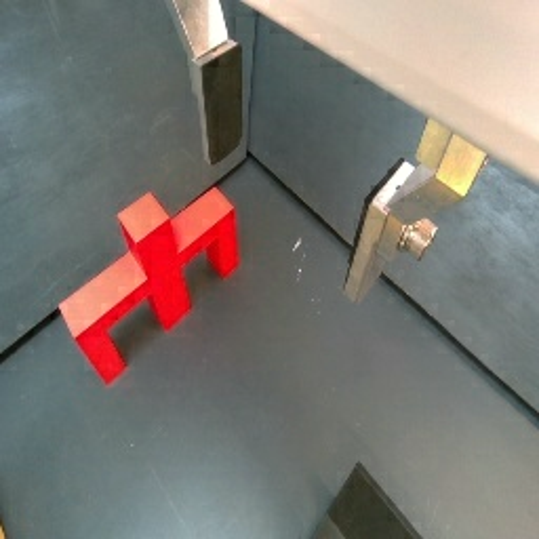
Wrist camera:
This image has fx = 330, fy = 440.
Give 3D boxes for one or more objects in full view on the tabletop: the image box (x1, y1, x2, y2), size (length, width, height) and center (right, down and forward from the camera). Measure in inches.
red plastic block: [59, 189, 238, 383], [6.0, 1.3, 3.9], [-3.9, 0.1, 11.6] in

